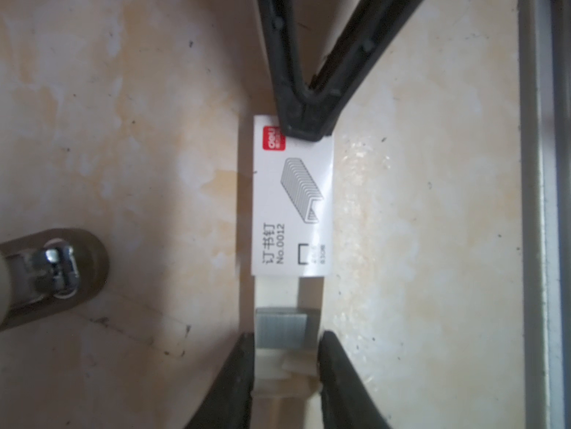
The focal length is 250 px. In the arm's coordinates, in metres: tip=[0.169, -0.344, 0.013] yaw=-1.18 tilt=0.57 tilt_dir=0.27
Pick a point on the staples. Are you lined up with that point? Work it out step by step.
Staples: pixel (285, 328)
Where the gripper would land: (284, 349)
Error right in the image ≈ 0.000 m
Error up in the image ≈ 0.010 m
Image right, in the arm's axes = (cos(yaw), sin(yaw)) = (cos(-1.18), sin(-1.18)) = (0.381, -0.925)
Image up, in the arm's axes = (-sin(yaw), cos(yaw)) = (0.925, 0.381)
Move = error right × image right + error up × image up = 0.000 × (0.381, -0.925) + 0.010 × (0.925, 0.381) = (0.009, 0.004) m
New position = tip + move = (0.169, -0.344) + (0.009, 0.004) = (0.178, -0.340) m
Distance to move = √(0.009² + 0.004²) = 0.010 m
Lined up (within 0.02 m)? 0.010 < 0.02, so yes
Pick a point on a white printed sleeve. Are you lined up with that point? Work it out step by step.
White printed sleeve: pixel (295, 198)
Where the gripper would land: (284, 349)
Error right in the image ≈ 0.003 m
Error up in the image ≈ 0.053 m
Image right, in the arm's axes = (cos(yaw), sin(yaw)) = (cos(-1.18), sin(-1.18)) = (0.381, -0.925)
Image up, in the arm's axes = (-sin(yaw), cos(yaw)) = (0.925, 0.381)
Move = error right × image right + error up × image up = 0.003 × (0.381, -0.925) + 0.053 × (0.925, 0.381) = (0.050, 0.017) m
New position = tip + move = (0.169, -0.344) + (0.050, 0.017) = (0.219, -0.327) m
Distance to move = √(0.050² + 0.017²) = 0.053 m
Lined up (within 0.02 m)? 0.053 ≥ 0.02, so no
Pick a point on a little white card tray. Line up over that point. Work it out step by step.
Little white card tray: pixel (274, 293)
Where the gripper would land: (284, 349)
Error right in the image ≈ -0.004 m
Error up in the image ≈ 0.021 m
Image right, in the arm's axes = (cos(yaw), sin(yaw)) = (cos(-1.18), sin(-1.18)) = (0.381, -0.925)
Image up, in the arm's axes = (-sin(yaw), cos(yaw)) = (0.925, 0.381)
Move = error right × image right + error up × image up = -0.004 × (0.381, -0.925) + 0.021 × (0.925, 0.381) = (0.018, 0.012) m
New position = tip + move = (0.169, -0.344) + (0.018, 0.012) = (0.187, -0.332) m
Distance to move = √(0.018² + 0.012²) = 0.022 m
Lined up before the move (within 0.02 m)? 0.022 ≥ 0.02, so no
